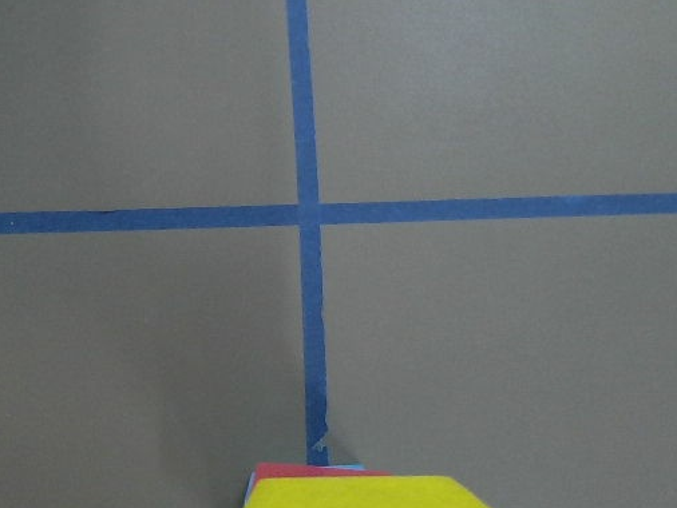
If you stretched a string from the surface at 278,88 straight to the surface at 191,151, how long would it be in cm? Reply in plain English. The 3D distance between the surface at 278,88 and the surface at 191,151 comes to 5.1 cm.
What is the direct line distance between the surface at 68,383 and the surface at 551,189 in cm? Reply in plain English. The estimated distance from the surface at 551,189 to the surface at 68,383 is 23.8 cm.
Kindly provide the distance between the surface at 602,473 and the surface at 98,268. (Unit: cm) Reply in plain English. Taking depth into account, the surface at 602,473 and the surface at 98,268 are 24.5 cm apart.
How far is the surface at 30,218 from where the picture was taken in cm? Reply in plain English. In this image, the depth of the surface at 30,218 is roughly 27.9 cm.
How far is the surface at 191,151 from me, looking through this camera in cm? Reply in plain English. The camera sees the surface at 191,151 at a depth of 28.8 cm.
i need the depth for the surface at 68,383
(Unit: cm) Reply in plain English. The picture puts the surface at 68,383 at a depth of 27.3 cm.
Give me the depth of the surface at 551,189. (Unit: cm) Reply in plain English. From the viewpoint of this photo, the surface at 551,189 is 29.6 cm away.
